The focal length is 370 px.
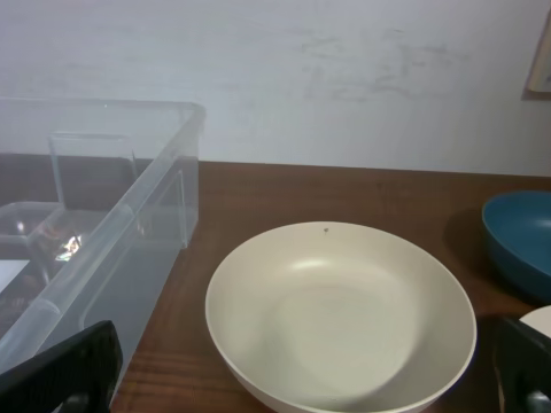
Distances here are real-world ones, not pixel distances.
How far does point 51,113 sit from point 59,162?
5.9 cm

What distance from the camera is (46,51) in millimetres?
580

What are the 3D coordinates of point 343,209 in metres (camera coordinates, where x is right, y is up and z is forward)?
(0.093, -0.004, 0.497)

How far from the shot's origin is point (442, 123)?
56.9cm

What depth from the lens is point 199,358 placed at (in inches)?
11.60

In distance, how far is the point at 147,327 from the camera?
321 mm

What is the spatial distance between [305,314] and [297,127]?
35.0 centimetres

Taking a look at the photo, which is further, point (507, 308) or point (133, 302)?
point (507, 308)

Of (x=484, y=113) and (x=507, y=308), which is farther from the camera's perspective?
(x=484, y=113)

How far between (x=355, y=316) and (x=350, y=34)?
1.297ft

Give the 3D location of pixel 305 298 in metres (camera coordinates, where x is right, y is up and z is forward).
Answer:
(0.029, -0.087, 0.348)

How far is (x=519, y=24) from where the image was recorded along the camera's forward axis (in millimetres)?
486

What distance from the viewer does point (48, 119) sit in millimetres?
435

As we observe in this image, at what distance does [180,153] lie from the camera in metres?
0.347

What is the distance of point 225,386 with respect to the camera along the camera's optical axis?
10.77 inches

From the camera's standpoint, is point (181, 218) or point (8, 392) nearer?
point (8, 392)

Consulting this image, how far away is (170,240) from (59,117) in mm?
208

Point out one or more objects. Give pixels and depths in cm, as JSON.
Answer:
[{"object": "cream bowl", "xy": [335, 310], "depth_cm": 33.8}]
